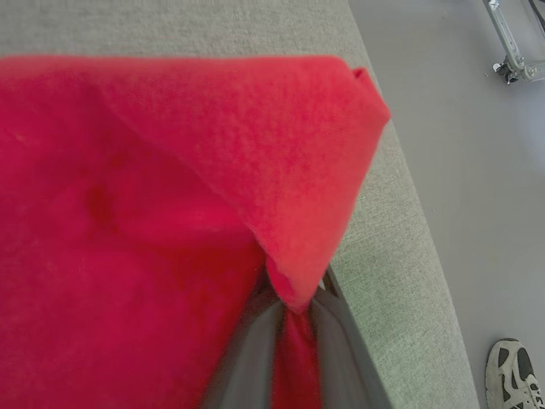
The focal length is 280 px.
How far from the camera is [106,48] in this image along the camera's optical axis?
12.6 cm

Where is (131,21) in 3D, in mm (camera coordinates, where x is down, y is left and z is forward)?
(-87, 67, 135)

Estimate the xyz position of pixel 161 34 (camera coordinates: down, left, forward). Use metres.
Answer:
(-0.082, 0.054, 0.138)

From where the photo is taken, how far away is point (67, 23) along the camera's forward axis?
125 millimetres

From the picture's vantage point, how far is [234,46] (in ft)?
0.500

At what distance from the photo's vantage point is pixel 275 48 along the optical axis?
0.163m

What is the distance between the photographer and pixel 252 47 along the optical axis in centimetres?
15.7

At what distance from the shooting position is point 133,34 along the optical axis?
5.23 inches

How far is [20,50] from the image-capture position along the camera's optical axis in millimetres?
115

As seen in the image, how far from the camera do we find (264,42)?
0.162 m
